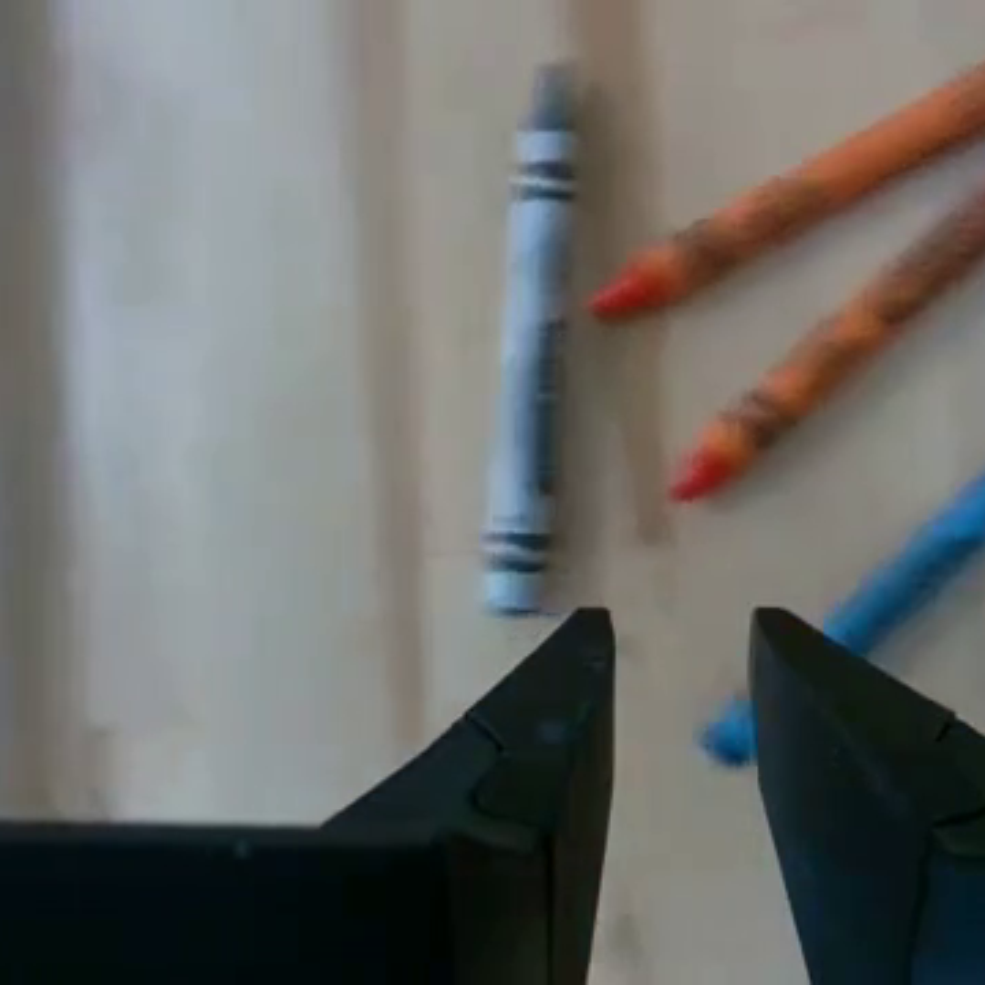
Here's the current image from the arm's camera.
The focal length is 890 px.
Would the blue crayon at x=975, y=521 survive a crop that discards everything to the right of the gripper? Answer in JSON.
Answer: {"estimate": "no"}
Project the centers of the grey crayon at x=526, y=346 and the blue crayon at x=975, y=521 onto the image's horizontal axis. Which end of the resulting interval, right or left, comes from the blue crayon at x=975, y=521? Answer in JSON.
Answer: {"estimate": "right"}
